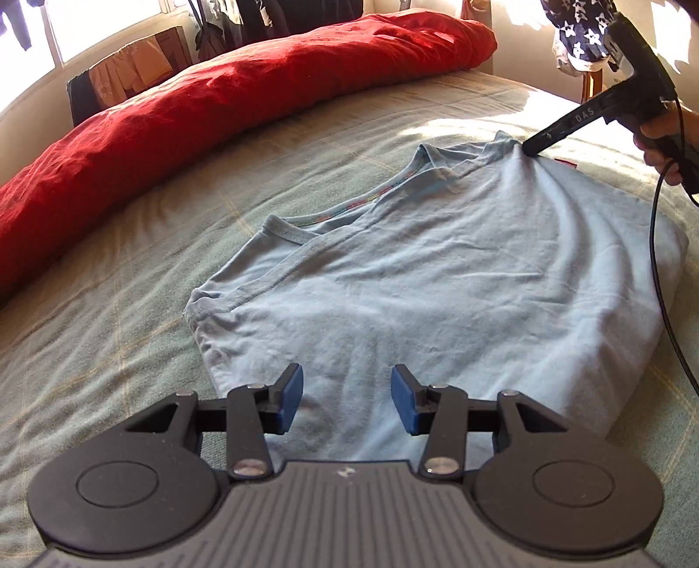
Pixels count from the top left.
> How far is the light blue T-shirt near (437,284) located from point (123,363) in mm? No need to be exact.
231 mm
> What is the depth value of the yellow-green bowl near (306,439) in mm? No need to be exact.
I'd need a view that shows the yellow-green bowl, and this one doesn't.
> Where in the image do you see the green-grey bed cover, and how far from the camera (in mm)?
(109,306), 251 mm
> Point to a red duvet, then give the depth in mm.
(219,109), 455 mm
